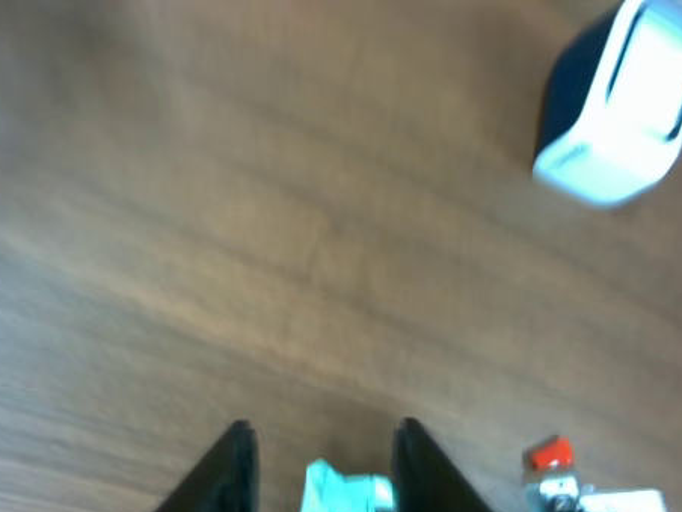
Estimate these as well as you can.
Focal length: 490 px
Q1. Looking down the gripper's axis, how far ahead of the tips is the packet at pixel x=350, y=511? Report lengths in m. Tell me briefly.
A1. Approximately 0.11 metres.

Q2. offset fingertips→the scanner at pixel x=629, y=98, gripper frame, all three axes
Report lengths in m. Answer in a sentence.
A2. The fingertips need to go 0.21 metres to the right, 0.03 metres up and 0.29 metres forward.

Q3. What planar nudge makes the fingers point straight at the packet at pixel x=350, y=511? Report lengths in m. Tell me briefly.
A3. Just 0.01 metres to the right and 0.15 metres down.

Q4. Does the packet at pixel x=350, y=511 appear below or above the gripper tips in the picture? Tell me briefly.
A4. The packet at pixel x=350, y=511 appears below the gripper tips in the picture.

